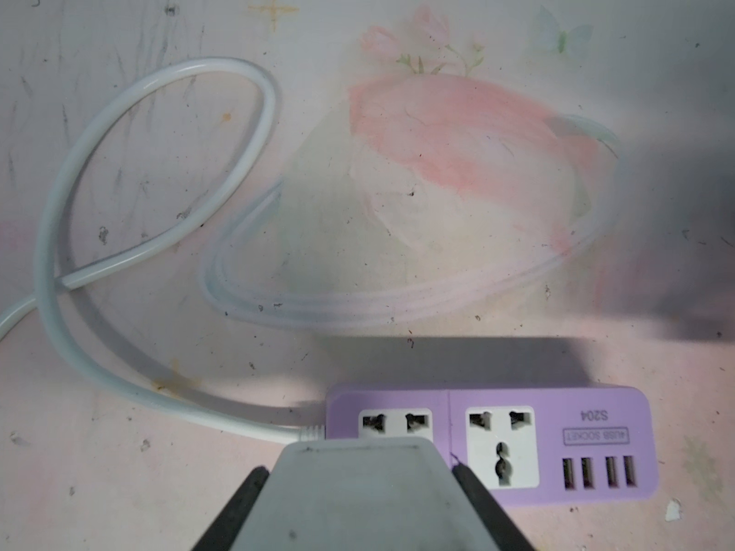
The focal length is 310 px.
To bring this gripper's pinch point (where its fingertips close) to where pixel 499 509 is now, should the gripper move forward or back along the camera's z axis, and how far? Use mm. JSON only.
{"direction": "back", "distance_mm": 21}

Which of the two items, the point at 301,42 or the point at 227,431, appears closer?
the point at 227,431

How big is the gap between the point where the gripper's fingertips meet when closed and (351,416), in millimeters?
43

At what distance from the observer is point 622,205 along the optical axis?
0.207m

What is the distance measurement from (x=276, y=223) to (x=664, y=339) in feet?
0.801

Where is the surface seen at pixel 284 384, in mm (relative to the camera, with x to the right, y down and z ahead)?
(-44, 54, 159)

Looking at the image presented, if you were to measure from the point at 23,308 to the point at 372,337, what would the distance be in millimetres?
176

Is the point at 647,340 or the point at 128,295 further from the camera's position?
the point at 647,340

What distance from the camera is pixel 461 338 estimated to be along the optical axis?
176mm

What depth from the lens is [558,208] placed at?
7.91 inches

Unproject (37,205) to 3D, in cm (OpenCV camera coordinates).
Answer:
(-17.3, -3.4, 16.0)

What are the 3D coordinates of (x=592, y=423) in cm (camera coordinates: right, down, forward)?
(10.9, 6.8, 14.9)

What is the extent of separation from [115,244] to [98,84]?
8.9 cm

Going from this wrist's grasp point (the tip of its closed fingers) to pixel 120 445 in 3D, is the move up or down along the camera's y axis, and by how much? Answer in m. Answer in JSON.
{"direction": "down", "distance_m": 0.022}

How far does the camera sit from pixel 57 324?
150 millimetres

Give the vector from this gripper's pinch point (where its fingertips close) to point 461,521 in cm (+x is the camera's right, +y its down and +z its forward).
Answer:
(2.3, -0.5, -2.6)

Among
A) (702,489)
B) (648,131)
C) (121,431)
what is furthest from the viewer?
(648,131)

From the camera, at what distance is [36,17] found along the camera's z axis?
0.180 m

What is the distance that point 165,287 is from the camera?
0.161 metres

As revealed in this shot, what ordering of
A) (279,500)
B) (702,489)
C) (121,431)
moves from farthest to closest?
(702,489) → (121,431) → (279,500)

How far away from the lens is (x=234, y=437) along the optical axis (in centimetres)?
15.1

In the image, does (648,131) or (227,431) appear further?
(648,131)

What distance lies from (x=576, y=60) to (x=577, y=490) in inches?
9.88

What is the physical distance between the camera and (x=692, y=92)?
0.233 meters

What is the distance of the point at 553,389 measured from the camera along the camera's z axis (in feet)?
0.491

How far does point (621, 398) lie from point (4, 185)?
33.3 cm

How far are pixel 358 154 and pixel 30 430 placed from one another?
0.214m
